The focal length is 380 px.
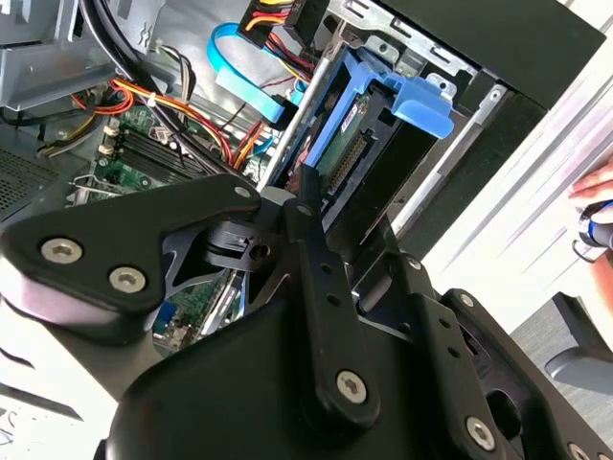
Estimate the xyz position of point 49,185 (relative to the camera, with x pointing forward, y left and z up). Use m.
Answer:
(0.331, 0.226, 0.038)

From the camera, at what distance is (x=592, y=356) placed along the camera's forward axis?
0.623 m

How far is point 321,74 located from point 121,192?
0.270 metres

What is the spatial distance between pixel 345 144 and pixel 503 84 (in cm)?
9.7

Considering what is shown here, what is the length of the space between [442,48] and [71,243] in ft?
0.557

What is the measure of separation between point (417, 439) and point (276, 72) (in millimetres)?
328

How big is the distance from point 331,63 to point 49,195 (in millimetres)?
283

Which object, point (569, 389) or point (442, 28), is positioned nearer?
point (442, 28)

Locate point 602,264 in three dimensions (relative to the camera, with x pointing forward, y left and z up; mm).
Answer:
(458, -364, -45)

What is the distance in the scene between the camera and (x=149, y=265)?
0.073 metres

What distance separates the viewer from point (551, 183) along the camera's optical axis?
1.247ft

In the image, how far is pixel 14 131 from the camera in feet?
1.203

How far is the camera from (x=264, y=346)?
7.2 cm

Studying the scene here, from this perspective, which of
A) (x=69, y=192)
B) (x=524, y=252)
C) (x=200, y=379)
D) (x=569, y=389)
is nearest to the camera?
(x=200, y=379)

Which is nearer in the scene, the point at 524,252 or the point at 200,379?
the point at 200,379

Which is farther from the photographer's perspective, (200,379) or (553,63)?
(553,63)

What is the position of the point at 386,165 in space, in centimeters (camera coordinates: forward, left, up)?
(12.9, -2.8, 2.1)

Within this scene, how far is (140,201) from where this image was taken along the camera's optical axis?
8.7 cm

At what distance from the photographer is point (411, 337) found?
93 mm

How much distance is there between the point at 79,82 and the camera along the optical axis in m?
0.270

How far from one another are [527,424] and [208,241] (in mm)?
91

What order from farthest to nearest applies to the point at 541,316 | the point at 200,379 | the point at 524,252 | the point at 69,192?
the point at 541,316, the point at 524,252, the point at 69,192, the point at 200,379

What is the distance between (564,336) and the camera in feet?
5.364
